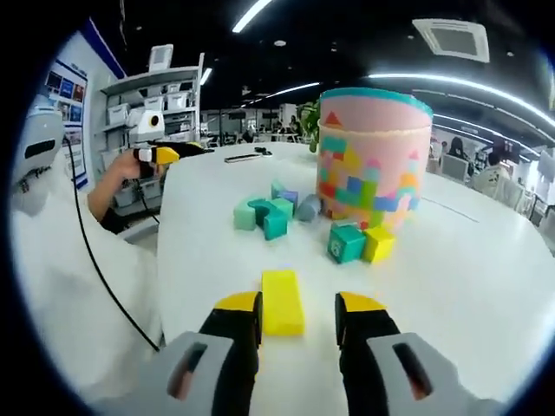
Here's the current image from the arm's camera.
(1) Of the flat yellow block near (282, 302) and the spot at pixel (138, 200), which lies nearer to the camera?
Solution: The flat yellow block near (282, 302), I think.
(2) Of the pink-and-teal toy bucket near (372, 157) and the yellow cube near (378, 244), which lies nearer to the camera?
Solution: The yellow cube, I think.
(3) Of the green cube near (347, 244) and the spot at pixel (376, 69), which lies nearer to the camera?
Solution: The green cube near (347, 244), I think.
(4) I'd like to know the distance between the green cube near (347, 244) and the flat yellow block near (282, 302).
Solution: 9.0cm
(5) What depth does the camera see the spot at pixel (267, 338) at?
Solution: Close to 10.9cm.
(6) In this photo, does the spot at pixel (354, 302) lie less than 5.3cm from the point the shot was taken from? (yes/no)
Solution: no
